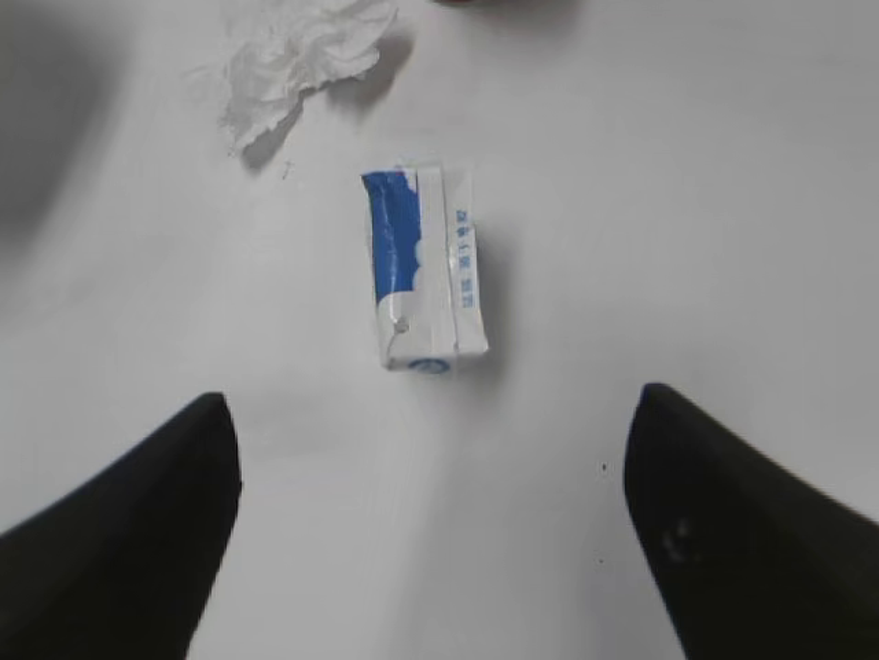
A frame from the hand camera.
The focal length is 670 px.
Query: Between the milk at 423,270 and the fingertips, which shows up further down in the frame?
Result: The fingertips.
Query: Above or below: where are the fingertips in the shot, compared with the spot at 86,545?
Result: Above.
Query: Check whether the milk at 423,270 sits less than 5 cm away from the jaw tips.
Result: Nope.
